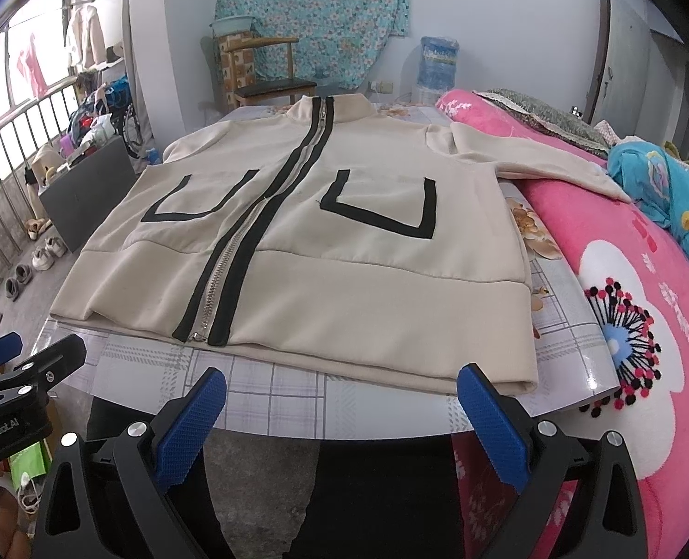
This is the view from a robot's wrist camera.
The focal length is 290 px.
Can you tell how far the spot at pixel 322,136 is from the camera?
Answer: Roughly 410 mm.
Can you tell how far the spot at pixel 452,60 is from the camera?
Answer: Roughly 1330 mm.
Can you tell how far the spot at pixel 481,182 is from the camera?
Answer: Roughly 301 mm.
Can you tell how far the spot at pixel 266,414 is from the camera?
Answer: Roughly 158 mm.
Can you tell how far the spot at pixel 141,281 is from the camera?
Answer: Roughly 217 mm.
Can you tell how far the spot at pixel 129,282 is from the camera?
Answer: Roughly 212 mm.
